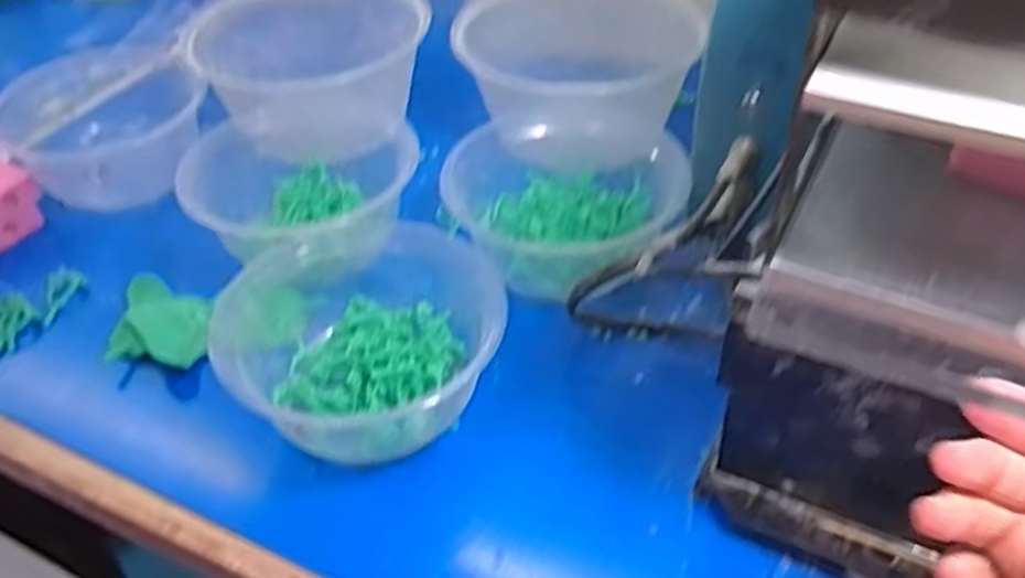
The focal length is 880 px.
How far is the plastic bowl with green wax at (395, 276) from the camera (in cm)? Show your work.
Edge pixels: (208, 333), (504, 333)
Actual size ≈ 14.9 cm
Size in the image = 504 - 208 = 296 px
Distance from the camera = focal length × actual size / size in the image = 880 × 14.9 / 296 = 44.3 cm
